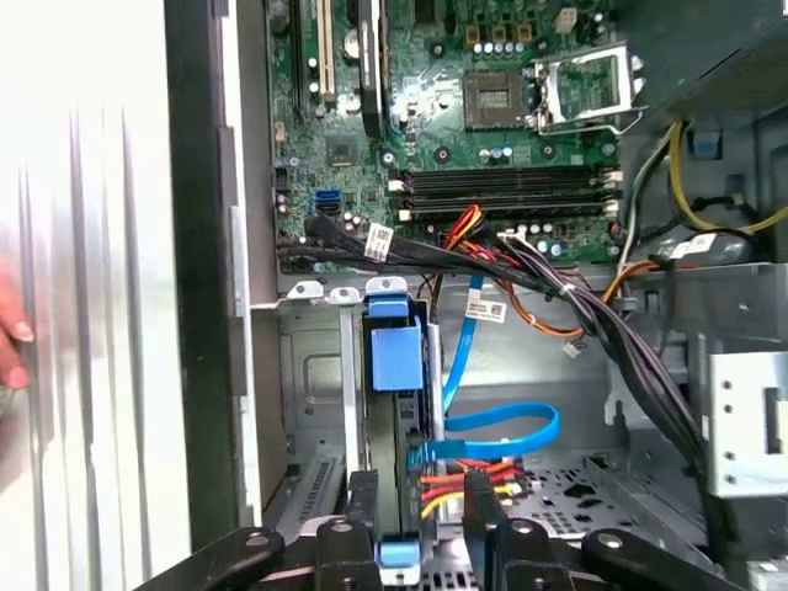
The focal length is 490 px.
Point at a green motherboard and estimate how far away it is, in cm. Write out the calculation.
Location: (458, 138)
Endpoints: (273, 131), (607, 131)
Size in the image = 607 − 273 = 334 px
True size ≈ 23.5 cm
Depth = focal length × true size / size in the image = 490 × 23.5 / 334 = 34.5 cm
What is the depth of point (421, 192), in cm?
33.5
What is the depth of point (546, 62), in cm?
34.1
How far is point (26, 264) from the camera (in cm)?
36.2
